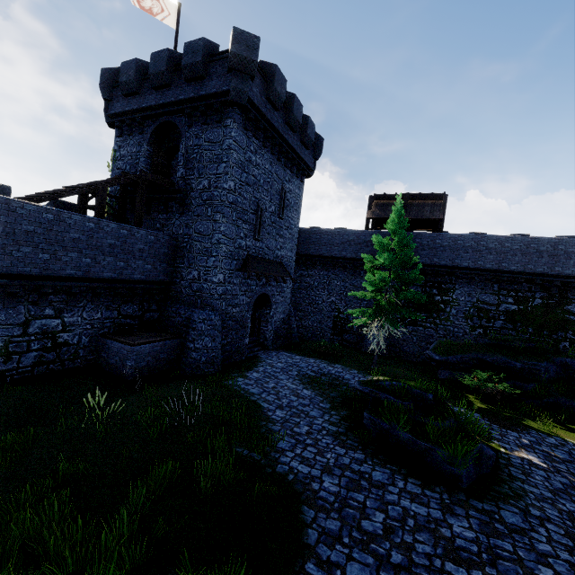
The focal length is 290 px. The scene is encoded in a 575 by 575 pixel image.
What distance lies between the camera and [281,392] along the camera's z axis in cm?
1282

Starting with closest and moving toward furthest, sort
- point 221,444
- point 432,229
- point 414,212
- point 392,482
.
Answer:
point 392,482
point 221,444
point 414,212
point 432,229

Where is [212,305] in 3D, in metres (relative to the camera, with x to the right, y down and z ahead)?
(-4.00, 0.98, 15.33)

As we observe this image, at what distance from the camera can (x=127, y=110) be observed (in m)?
17.7

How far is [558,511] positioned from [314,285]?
21973 millimetres

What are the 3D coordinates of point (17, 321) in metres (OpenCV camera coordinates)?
(-10.04, 1.25, 10.69)

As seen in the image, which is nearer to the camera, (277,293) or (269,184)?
(269,184)

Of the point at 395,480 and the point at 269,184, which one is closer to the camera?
the point at 395,480

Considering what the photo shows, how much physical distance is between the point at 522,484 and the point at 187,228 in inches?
668

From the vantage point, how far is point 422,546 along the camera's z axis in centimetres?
549

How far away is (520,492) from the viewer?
7.33 metres

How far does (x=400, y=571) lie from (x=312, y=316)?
22859mm

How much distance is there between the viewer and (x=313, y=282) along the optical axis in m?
27.8

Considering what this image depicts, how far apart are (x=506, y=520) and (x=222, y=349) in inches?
499

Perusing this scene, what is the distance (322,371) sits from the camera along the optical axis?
55.2 ft

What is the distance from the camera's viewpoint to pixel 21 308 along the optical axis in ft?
35.2

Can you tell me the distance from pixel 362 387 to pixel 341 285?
16.4 m

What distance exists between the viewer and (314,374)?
642 inches

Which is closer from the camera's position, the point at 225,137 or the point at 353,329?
the point at 225,137

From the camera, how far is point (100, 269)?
1268 centimetres

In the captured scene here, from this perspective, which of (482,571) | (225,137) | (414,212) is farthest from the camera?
(414,212)

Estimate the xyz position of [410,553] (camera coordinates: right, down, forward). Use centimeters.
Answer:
(228, 496, 535)

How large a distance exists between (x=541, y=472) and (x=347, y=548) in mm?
7543
